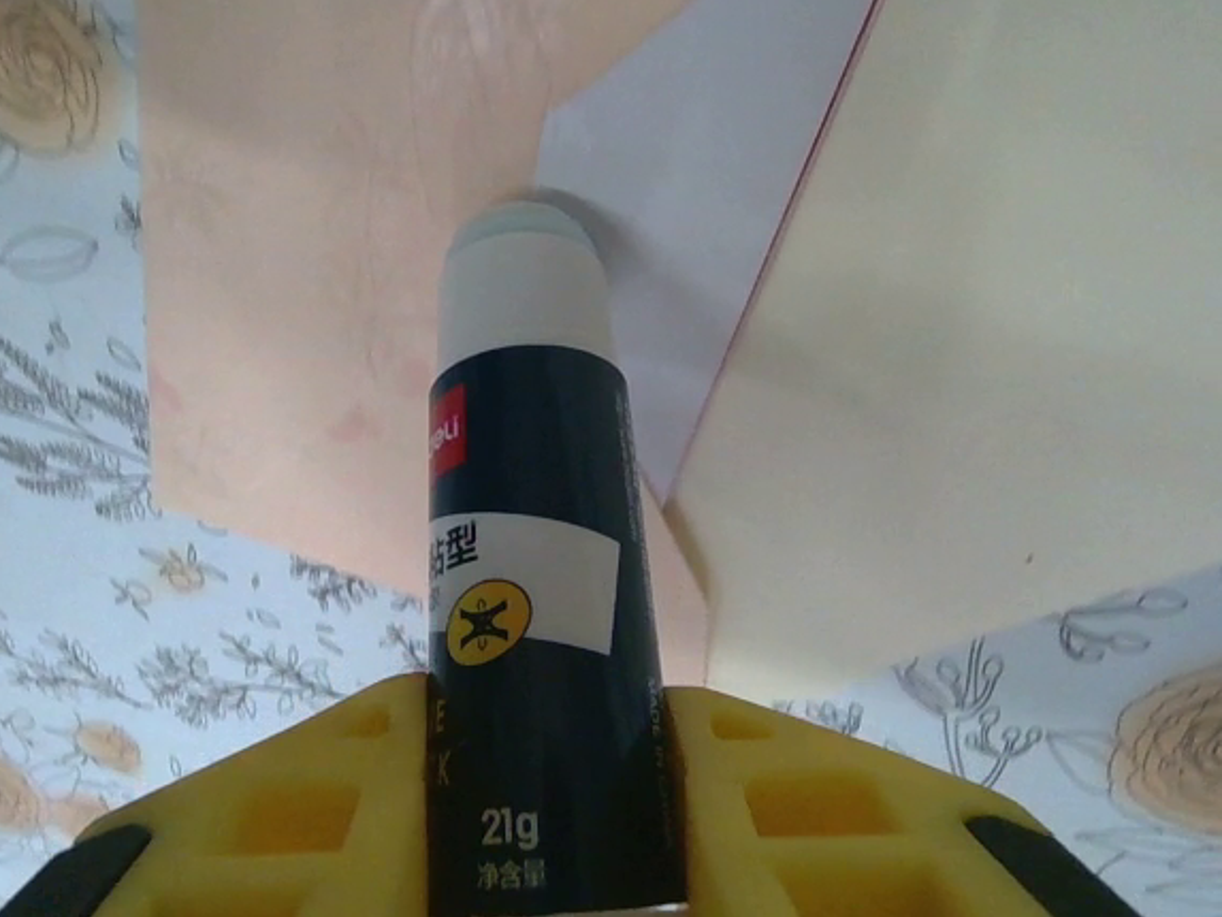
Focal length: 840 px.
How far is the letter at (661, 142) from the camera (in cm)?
10.8
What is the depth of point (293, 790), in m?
0.071
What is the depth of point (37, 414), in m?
0.160
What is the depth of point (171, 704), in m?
0.192
